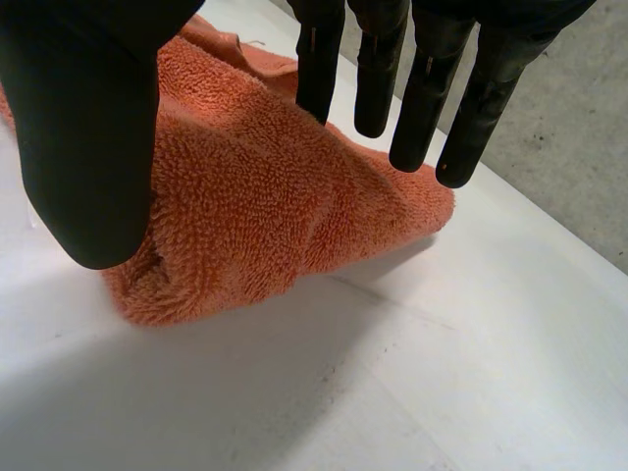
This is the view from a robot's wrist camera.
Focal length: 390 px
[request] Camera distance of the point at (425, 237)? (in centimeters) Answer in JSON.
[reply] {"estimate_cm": 28}
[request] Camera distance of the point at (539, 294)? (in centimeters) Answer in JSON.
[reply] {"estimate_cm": 30}
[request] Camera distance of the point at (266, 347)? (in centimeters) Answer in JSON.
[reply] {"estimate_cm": 14}
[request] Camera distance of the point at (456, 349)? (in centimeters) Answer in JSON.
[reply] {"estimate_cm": 20}
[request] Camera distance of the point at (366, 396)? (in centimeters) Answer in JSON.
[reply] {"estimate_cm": 15}
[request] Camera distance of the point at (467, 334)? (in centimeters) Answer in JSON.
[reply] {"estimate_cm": 21}
